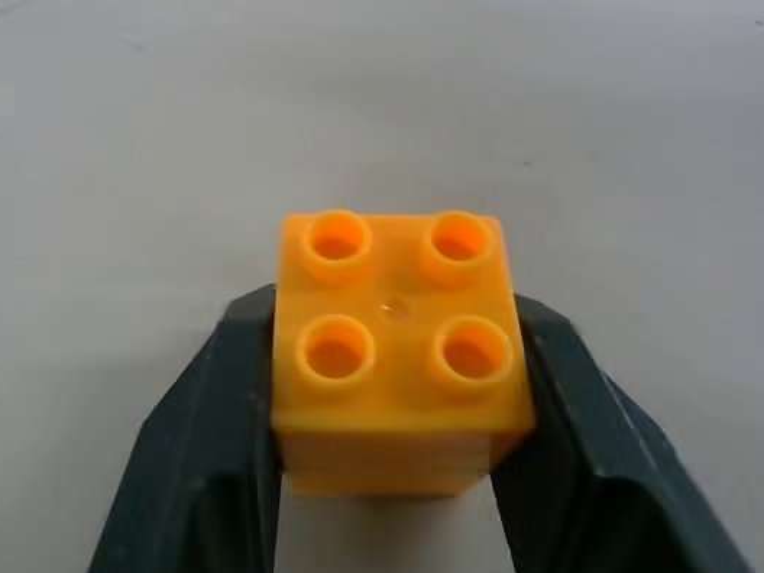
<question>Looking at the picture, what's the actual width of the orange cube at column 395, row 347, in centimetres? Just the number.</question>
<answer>3.1</answer>
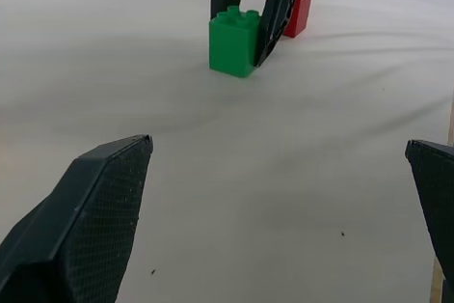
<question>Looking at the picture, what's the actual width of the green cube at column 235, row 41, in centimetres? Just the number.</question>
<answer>3.4</answer>
